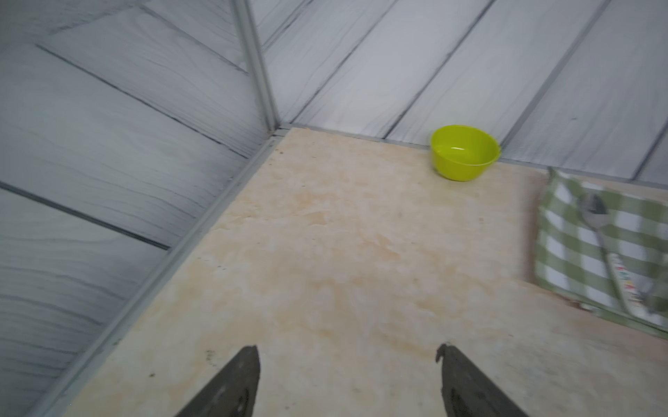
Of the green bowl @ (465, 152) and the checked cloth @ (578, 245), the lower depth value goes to the checked cloth.
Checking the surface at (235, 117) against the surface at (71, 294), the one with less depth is the surface at (71, 294).
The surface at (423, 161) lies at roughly 431 millimetres from the camera.
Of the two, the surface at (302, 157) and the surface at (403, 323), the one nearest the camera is the surface at (403, 323).
